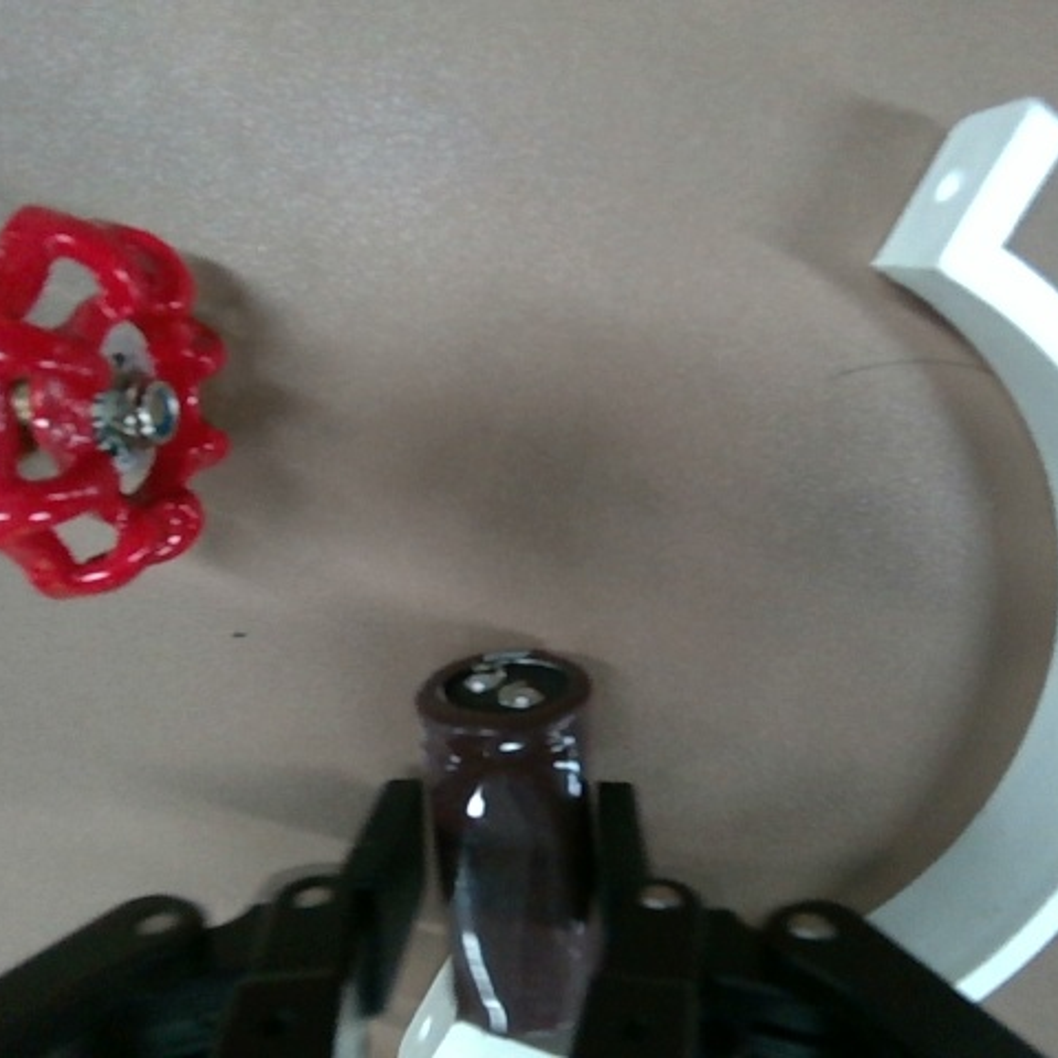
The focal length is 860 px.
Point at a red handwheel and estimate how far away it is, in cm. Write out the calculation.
Location: (106, 408)
Edge pixels: (79, 220), (88, 594)
Size in the image = sqrt((88 - 79)**2 + (594 - 220)**2) = 374 px
True size ~ 4.7 cm
Depth = focal length * true size / size in the image = 860 * 4.7 / 374 = 10.8 cm
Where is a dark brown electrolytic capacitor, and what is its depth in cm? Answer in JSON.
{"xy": [503, 721], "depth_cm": 13.6}
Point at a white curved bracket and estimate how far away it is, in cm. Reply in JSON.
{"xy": [1003, 891], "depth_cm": 16.2}
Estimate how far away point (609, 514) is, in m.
0.153
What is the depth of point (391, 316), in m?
0.141
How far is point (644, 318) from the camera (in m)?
0.144
